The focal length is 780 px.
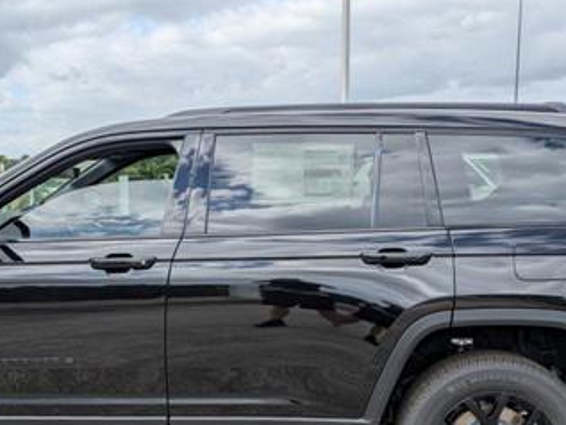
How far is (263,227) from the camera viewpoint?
3349mm

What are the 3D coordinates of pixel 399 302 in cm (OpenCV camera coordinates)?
(47, 37, 324)

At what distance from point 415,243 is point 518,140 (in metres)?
0.65

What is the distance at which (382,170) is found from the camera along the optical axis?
3.43 m

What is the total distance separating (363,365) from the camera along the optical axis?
3268mm

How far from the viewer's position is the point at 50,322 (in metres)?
3.27

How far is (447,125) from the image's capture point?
348 centimetres

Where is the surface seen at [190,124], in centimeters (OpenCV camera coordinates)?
(-42, -40, 353)

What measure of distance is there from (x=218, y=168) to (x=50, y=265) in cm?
84

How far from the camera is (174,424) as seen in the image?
131 inches

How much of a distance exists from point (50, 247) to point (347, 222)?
129 centimetres

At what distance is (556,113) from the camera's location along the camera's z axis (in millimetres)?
3599

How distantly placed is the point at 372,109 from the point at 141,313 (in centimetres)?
135

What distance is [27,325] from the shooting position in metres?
3.27

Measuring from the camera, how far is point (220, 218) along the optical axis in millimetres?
3370

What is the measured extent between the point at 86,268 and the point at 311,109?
1222mm

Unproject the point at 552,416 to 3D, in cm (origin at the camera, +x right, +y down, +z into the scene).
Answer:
(109, 83, 325)

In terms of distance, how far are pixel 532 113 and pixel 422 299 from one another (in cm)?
100
